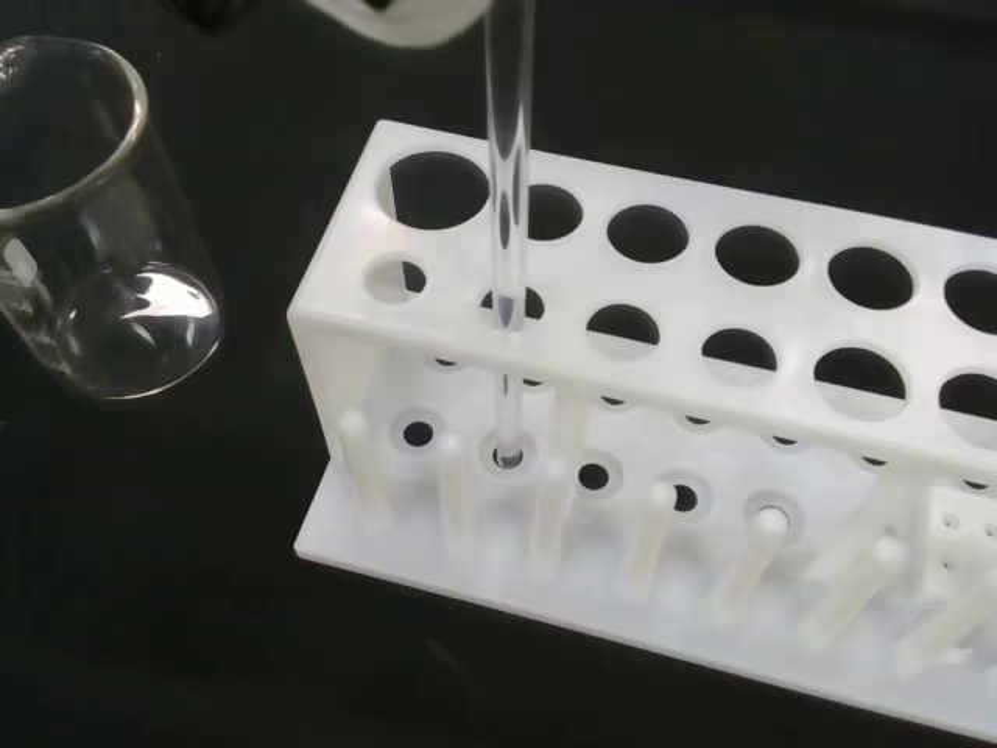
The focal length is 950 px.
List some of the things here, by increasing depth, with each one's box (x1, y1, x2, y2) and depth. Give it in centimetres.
clear glass beaker: [0, 37, 223, 399], 27.7 cm
white test tube rack: [288, 122, 997, 742], 31.1 cm

